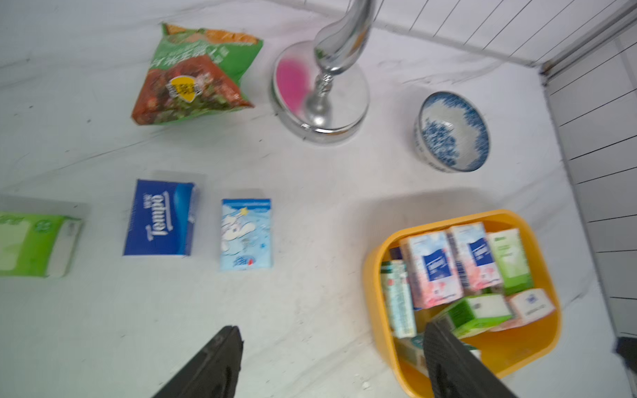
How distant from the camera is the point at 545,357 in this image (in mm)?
342

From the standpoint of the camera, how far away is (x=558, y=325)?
267mm

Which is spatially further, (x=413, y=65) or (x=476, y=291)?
(x=413, y=65)

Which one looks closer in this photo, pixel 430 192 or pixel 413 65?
pixel 430 192

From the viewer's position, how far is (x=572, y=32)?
463 mm

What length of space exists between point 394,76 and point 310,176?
0.233 metres

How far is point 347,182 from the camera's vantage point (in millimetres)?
325

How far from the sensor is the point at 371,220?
0.320 metres

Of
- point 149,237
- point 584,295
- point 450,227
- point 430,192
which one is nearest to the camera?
point 149,237

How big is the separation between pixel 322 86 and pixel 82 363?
0.374 m

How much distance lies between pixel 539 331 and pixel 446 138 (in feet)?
0.868

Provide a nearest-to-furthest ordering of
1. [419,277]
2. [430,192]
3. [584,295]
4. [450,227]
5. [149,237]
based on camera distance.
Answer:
[149,237]
[419,277]
[450,227]
[430,192]
[584,295]

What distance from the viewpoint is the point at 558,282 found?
382 mm

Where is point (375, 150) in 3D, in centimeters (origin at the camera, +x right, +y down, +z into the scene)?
(8.6, -6.8, 35.0)

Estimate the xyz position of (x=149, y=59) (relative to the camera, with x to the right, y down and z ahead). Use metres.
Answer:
(-0.212, -0.164, 0.301)

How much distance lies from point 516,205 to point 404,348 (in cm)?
31.8

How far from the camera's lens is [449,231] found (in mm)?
285

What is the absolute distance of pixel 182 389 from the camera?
0.200 ft

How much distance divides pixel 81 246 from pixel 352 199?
0.972 feet

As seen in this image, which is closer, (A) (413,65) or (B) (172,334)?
(B) (172,334)

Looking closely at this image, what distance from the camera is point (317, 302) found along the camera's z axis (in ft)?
0.913

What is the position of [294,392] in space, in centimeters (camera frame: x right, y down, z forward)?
(-2.6, 19.4, 25.1)

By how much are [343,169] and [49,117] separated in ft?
1.090
